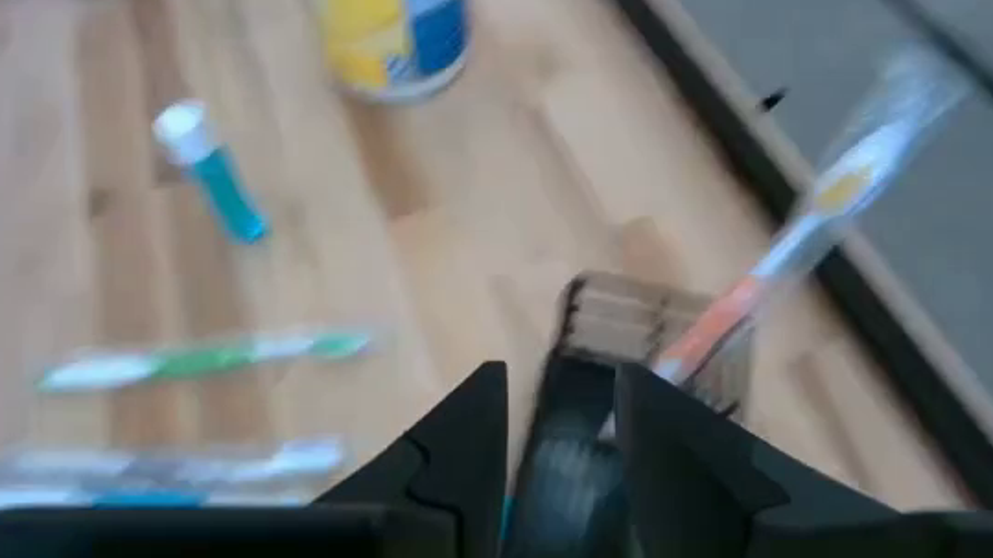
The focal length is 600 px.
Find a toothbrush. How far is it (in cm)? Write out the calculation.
Pixel: (102, 371)
Edge pixels: (43, 376), (366, 345)
Span in pixels = √((366 - 43)² + (376 - 345)²) = 324 px
True span ≈ 17.9 cm
Depth = focal length × true span / span in pixels = 600 × 17.9 / 324 = 33.1 cm
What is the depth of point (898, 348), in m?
0.320
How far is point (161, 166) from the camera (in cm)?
40.2
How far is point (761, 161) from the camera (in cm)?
38.0
